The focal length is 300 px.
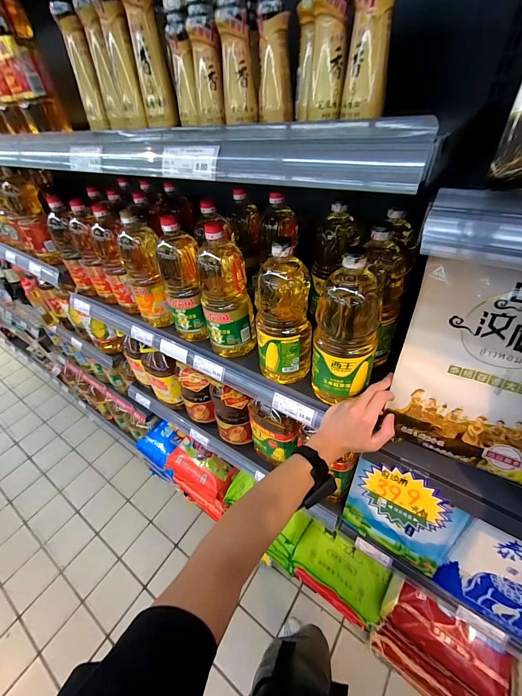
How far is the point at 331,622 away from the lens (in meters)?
1.259

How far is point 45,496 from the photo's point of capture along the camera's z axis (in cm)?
173.5

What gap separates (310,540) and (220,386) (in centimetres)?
59.9

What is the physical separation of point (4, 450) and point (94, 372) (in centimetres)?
99.5

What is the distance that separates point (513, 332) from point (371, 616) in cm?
92.1

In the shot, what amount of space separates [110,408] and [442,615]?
5.560ft

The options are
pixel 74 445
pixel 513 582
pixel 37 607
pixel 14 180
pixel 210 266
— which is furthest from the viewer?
pixel 74 445

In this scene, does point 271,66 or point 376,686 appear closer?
point 271,66

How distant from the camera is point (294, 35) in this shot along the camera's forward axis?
34.4 cm

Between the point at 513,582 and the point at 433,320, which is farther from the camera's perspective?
the point at 513,582

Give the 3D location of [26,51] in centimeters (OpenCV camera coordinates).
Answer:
(-43.2, -54.5, 54.4)

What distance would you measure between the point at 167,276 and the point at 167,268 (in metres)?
0.018

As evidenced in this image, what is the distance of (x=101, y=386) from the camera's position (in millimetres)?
1678

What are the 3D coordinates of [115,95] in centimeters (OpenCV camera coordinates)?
(-24.2, -42.0, 49.2)

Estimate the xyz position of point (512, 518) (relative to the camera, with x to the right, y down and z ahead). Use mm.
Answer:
(386, 262, 455)

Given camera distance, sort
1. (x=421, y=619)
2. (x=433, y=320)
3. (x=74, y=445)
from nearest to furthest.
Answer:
(x=433, y=320)
(x=421, y=619)
(x=74, y=445)

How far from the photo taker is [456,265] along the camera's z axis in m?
0.396

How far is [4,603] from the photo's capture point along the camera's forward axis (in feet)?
4.503

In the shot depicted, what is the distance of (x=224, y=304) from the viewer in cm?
61.3

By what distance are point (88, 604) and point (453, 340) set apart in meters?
1.864

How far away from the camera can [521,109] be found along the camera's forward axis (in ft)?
0.758

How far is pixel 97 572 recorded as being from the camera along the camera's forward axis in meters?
1.448

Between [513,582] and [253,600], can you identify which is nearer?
[513,582]
